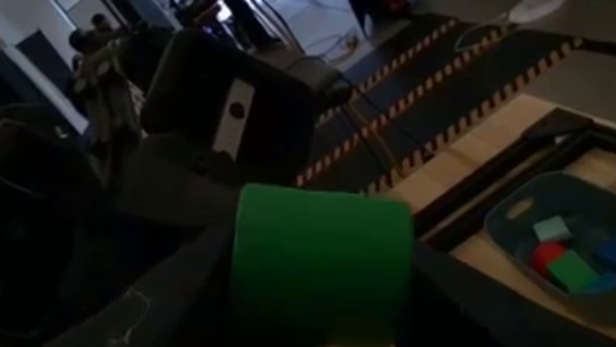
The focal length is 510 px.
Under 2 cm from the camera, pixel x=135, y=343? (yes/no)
No

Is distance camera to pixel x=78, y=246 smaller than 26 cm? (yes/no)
Yes

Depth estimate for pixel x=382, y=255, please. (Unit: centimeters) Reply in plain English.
Seen from the camera, pixel x=382, y=255 lies at a depth of 9.3 cm.

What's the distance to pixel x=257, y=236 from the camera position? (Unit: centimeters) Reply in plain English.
The image puts pixel x=257, y=236 at a depth of 9.1 cm.

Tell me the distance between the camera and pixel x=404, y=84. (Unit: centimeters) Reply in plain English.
The scene depth at pixel x=404, y=84 is 299.9 cm.

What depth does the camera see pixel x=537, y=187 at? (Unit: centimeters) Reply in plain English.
By my estimate, pixel x=537, y=187 is 57.7 cm from the camera.

